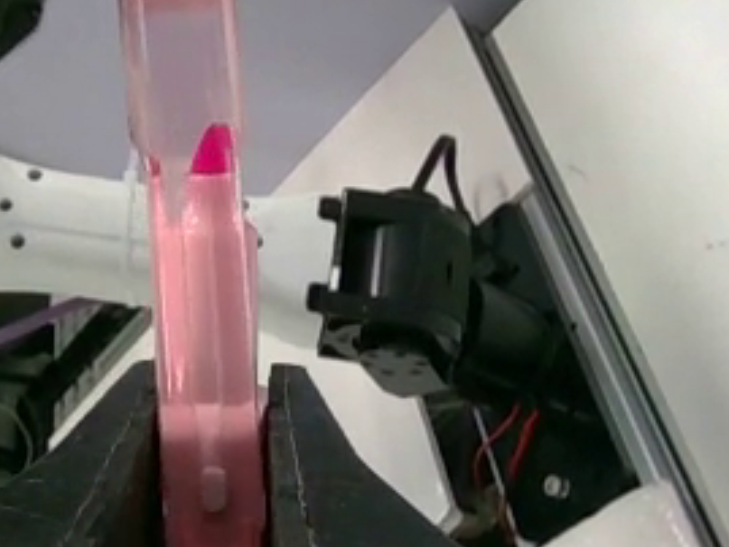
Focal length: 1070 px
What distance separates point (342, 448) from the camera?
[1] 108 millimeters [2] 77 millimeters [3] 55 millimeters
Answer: 1
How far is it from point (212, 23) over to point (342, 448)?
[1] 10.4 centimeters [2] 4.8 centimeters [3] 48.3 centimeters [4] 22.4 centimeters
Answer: 2
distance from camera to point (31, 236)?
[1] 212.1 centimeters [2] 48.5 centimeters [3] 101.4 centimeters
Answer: 2
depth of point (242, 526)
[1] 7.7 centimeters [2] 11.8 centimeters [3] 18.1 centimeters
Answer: 2
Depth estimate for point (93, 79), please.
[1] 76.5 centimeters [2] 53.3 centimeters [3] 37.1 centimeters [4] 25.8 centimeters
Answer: 1
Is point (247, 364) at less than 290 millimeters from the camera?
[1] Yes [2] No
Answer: 1
